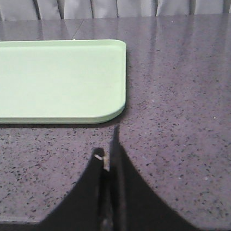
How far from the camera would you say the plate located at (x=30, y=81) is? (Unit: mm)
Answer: 377
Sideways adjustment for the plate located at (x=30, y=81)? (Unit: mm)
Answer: 108 to the left
